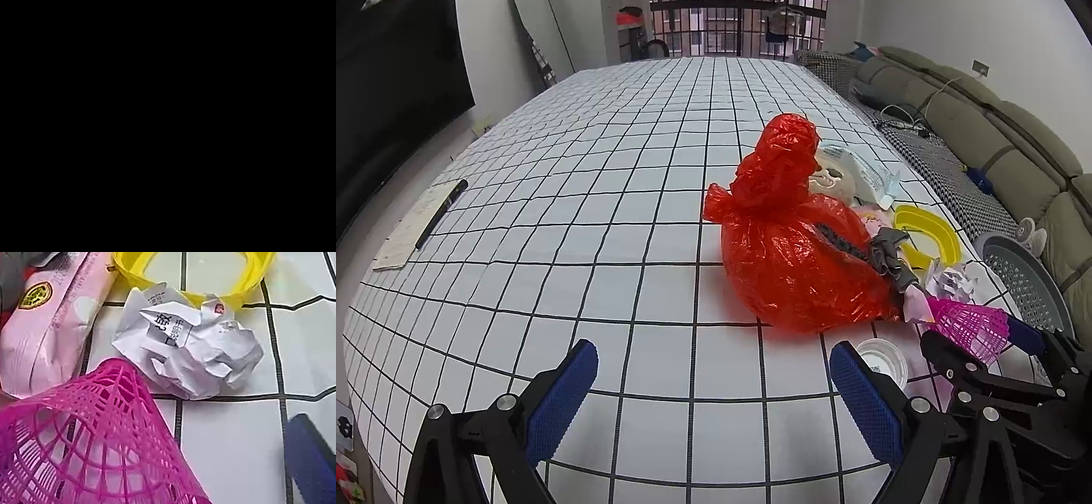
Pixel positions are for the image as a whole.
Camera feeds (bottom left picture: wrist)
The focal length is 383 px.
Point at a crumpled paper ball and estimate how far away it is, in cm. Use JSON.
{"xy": [189, 345], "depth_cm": 12.6}
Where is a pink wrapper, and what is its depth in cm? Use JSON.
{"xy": [54, 320], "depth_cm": 13.4}
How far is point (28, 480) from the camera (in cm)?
11.5
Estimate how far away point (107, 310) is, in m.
0.169
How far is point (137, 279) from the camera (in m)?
0.156
